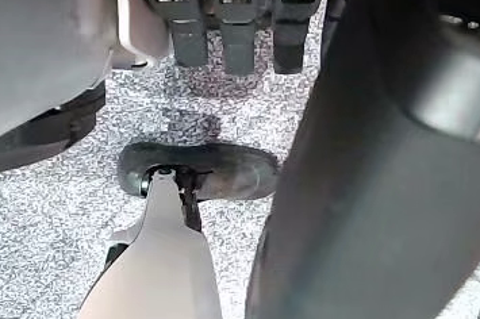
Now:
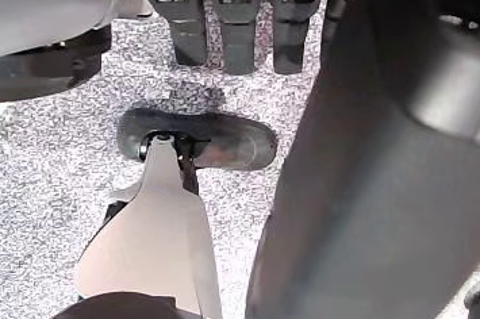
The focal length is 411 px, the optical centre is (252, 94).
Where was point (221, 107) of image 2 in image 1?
[220, 137]
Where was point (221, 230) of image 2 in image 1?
[227, 261]
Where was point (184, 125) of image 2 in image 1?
[184, 157]
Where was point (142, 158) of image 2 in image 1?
[144, 194]
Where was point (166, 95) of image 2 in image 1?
[165, 128]
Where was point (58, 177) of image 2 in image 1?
[59, 218]
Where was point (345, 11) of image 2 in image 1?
on the gripper
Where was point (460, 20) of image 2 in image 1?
on the gripper
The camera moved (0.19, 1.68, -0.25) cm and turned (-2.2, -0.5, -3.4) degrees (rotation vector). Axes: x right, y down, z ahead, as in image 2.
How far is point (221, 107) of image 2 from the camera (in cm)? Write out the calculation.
In image 1: (220, 137)
Lens distortion: small
Without the rotation = (220, 137) rotated by (2.2, 0.5, 3.4) degrees = (222, 119)
Disparity in y = 119 - 107 = 12 px
Pixels from centre = 119 - 94 = 25 px
Depth = (focal length * move down - pixels from centre * move ahead) / disparity = (411 * 1.68 - 25 * (-0.25)) / 12 = (690.48 - (-6.25)) / 12 = 696.73 / 12 = 58.1 cm
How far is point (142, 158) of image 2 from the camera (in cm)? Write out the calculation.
In image 1: (144, 194)
Lens distortion: small
Without the rotation = (144, 194) rotated by (2.2, 0.5, 3.4) degrees = (143, 171)
Disparity in y = 171 - 158 = 13 px
Pixels from centre = 171 - 94 = 77 px
Depth = (focal length * move down - pixels from centre * move ahead) / disparity = (411 * 1.68 - 77 * (-0.25)) / 13 = (690.48 - (-19.25)) / 13 = 709.73 / 13 = 54.6 cm
